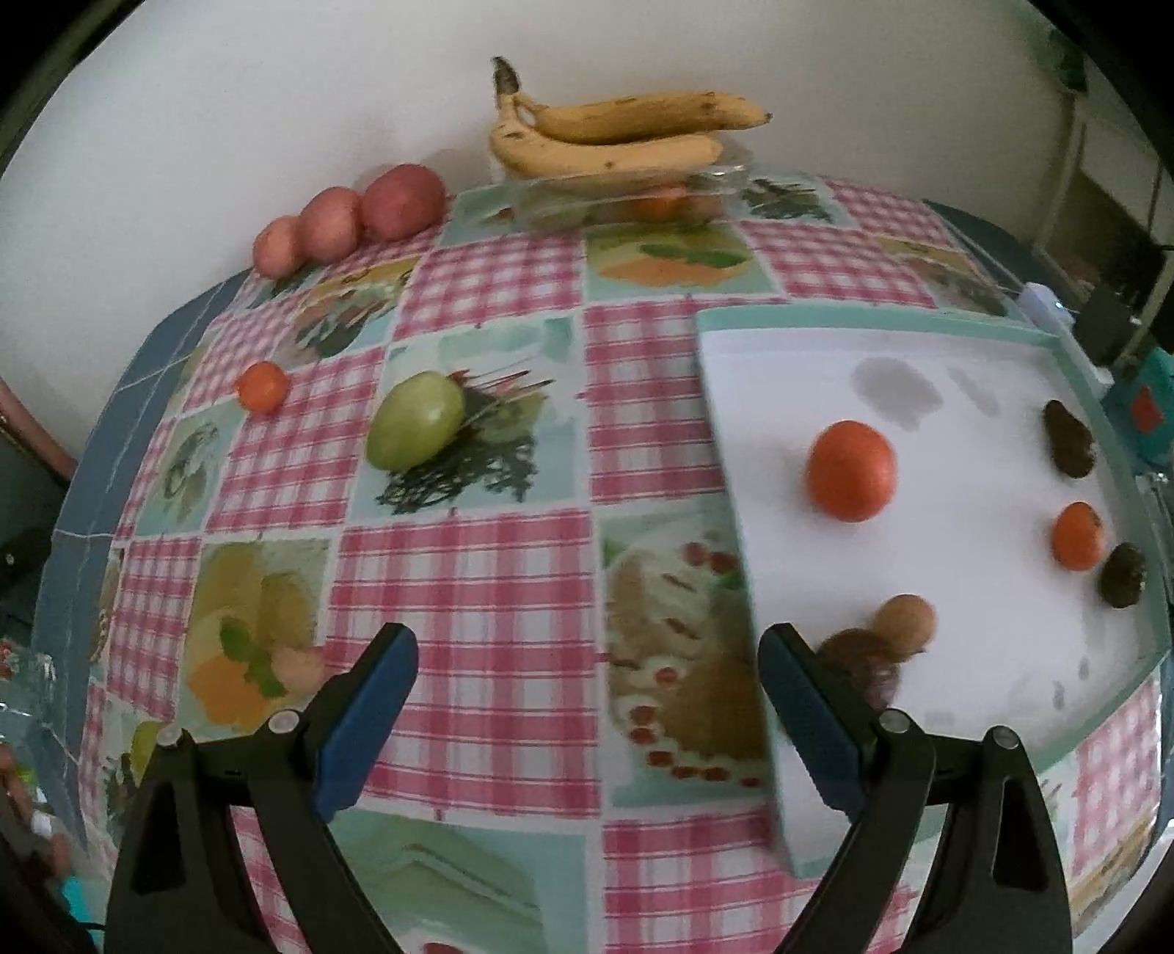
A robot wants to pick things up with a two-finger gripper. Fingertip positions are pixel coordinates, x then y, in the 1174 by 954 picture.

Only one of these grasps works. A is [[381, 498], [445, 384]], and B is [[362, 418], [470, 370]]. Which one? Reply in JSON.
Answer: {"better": "A", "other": "misses"}

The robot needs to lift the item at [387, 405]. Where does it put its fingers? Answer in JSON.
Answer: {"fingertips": [[348, 459], [503, 409]]}

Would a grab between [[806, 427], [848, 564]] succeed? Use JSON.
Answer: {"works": true}

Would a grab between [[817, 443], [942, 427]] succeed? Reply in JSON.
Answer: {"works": false, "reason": "finger_hits_object"}

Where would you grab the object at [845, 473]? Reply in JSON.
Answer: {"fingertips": [[785, 443], [894, 535]]}

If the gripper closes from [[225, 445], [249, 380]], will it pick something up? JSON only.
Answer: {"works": false, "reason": "misses"}

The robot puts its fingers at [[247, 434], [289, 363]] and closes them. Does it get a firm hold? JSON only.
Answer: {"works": true}

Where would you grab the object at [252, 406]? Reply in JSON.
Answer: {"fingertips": [[241, 428], [298, 367]]}

